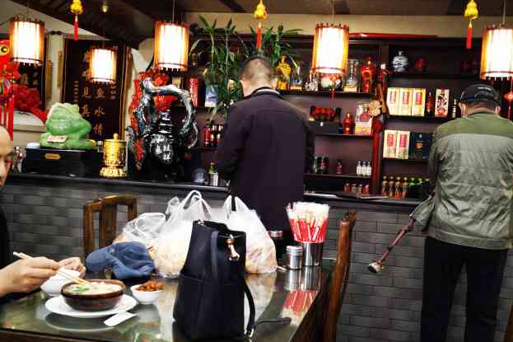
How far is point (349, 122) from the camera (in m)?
4.89
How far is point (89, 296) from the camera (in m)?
1.73
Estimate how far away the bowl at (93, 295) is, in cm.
175.6
